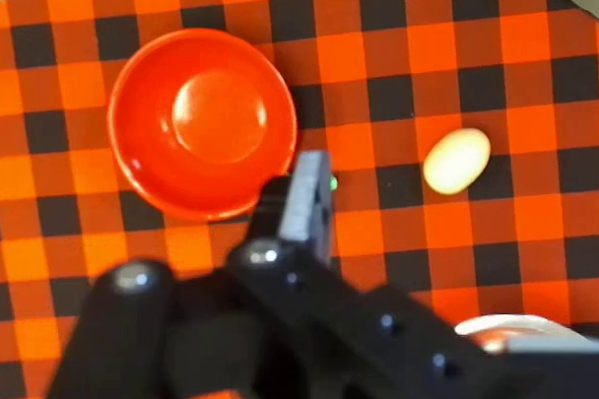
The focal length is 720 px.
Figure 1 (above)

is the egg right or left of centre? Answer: Right.
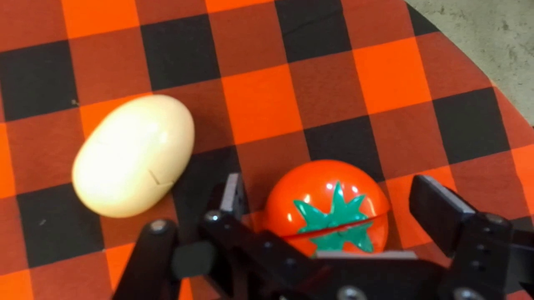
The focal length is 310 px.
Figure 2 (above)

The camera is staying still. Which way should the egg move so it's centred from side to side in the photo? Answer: Right.
